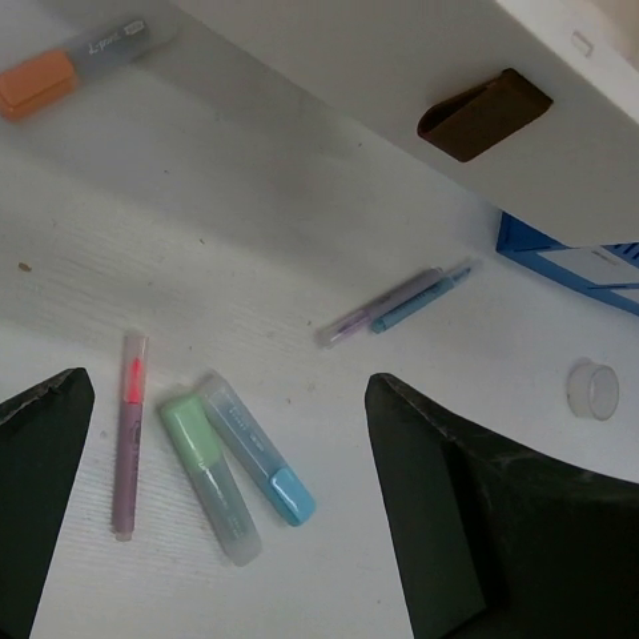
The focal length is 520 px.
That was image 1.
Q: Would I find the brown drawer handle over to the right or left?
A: right
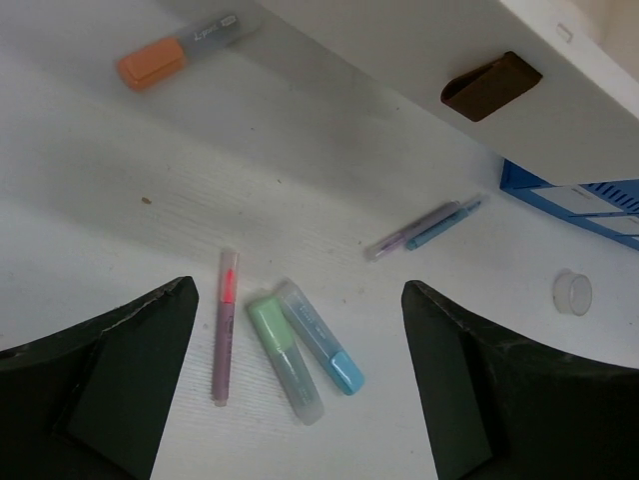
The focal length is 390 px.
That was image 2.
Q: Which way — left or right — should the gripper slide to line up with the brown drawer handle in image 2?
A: right
